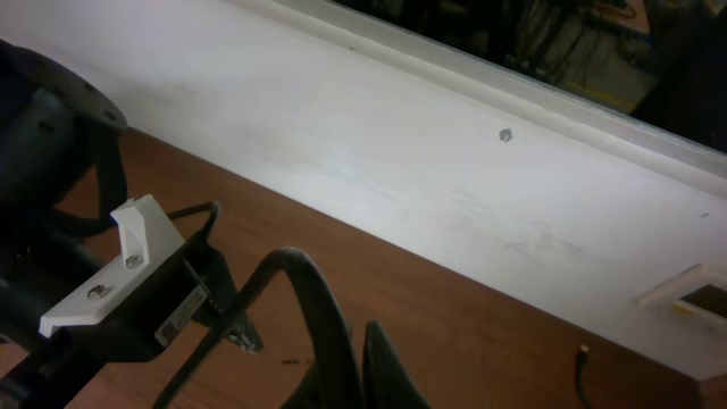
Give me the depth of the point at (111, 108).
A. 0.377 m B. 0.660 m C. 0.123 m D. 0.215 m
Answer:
D
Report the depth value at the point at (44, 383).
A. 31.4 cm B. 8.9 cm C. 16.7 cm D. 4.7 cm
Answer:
C
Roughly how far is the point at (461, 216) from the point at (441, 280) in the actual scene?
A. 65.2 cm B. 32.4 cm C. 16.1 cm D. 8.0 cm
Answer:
C
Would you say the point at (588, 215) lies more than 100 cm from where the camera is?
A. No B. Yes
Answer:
A
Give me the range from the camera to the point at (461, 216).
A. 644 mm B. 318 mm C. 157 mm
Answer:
A
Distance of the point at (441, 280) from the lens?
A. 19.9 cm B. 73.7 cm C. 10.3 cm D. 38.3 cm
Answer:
B
